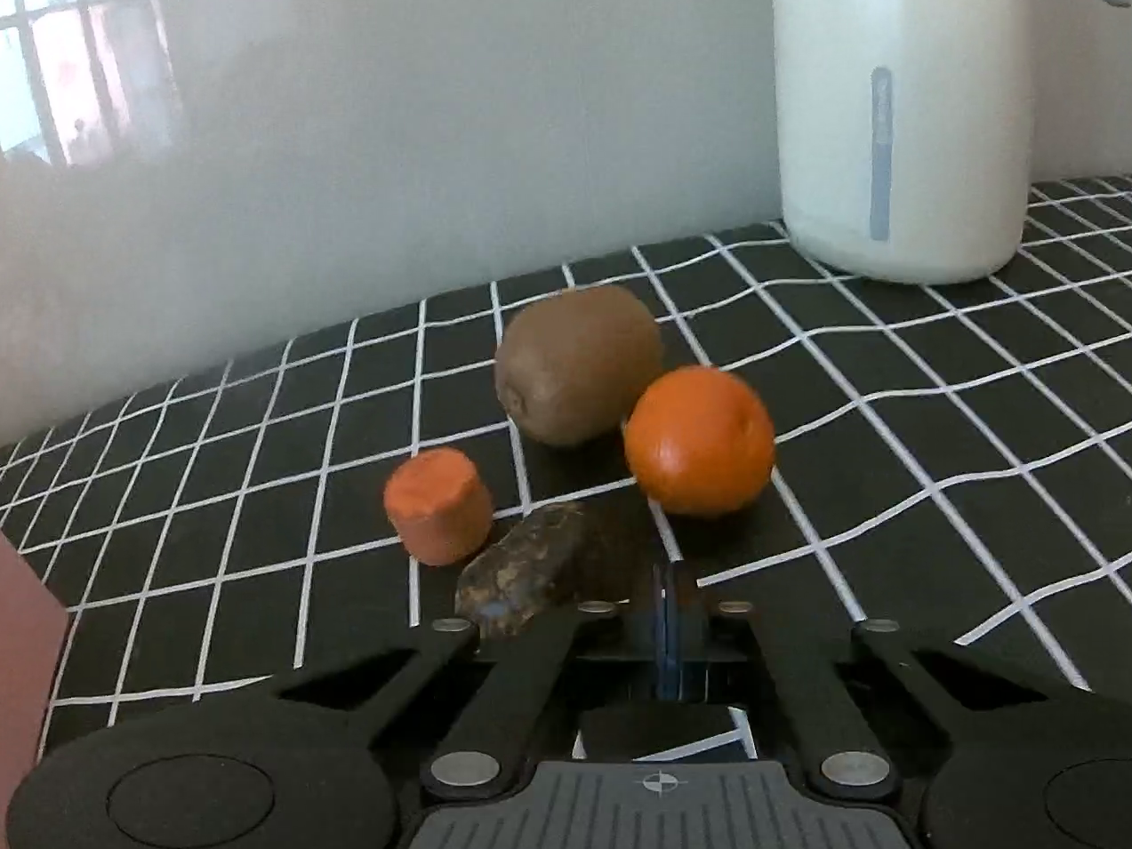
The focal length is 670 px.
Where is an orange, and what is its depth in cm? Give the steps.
Pixel: (700, 439)
Opposite edges: (692, 365), (706, 517)
Size in the image = sqrt((706 - 692)**2 + (517 - 365)**2) = 153 px
Physical size ~ 4.2 cm
Depth = focal length * physical size / size in the image = 670 * 4.2 / 153 = 18.4 cm
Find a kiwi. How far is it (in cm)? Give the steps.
Pixel: (578, 364)
Opposite edges: (499, 400), (658, 327)
Size in the image = sqrt((658 - 499)**2 + (400 - 327)**2) = 175 px
Physical size ~ 5.6 cm
Depth = focal length * physical size / size in the image = 670 * 5.6 / 175 = 21.4 cm
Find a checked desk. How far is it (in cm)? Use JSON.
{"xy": [1063, 426], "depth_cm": 20.7}
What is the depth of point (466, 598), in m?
0.152
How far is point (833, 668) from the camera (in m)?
0.084
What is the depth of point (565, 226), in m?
0.360
